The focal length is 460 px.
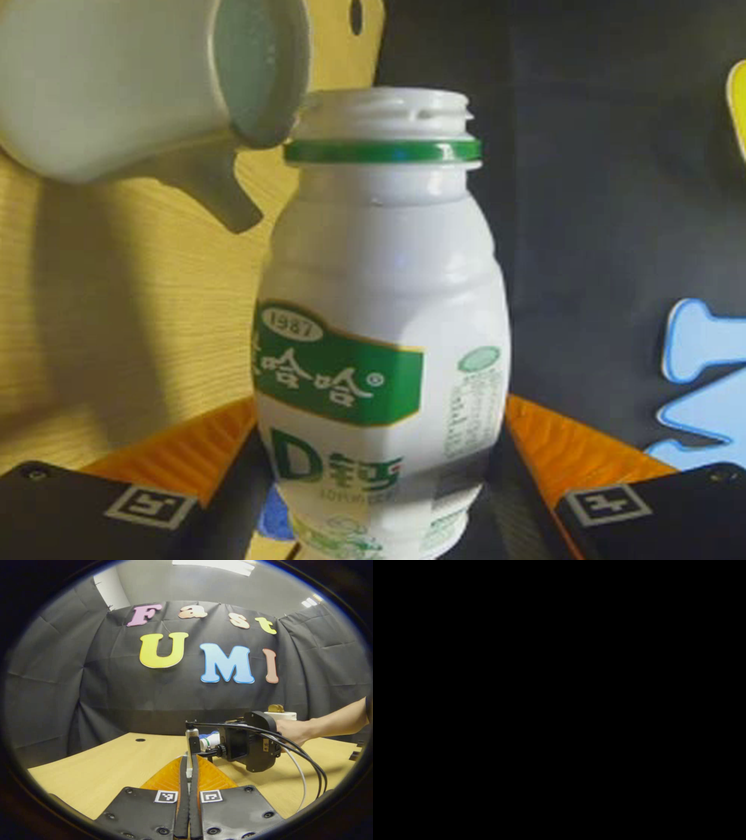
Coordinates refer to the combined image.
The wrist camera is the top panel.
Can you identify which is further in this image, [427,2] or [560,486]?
[427,2]

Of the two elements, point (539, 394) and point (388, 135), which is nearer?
point (388, 135)

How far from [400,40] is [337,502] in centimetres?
58.6

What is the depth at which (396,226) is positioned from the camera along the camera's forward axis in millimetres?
83

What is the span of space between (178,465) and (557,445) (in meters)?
0.097

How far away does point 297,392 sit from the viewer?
0.093 m

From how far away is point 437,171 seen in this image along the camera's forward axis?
0.082 meters

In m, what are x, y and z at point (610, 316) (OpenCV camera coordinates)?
(0.283, 0.054, 0.480)

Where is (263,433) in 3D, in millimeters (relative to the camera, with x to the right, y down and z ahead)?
(-28, 46, 109)

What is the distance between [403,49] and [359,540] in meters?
0.587

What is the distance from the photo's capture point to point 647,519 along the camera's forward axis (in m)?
0.061

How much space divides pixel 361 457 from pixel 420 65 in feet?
1.827

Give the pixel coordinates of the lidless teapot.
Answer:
(138, 65)

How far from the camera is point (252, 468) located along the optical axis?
0.109 m

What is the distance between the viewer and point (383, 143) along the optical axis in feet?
0.257

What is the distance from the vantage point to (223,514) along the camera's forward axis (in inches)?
3.27

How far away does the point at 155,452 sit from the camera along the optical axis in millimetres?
97

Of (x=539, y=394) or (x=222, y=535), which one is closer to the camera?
(x=222, y=535)

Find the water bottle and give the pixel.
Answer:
[380, 320]
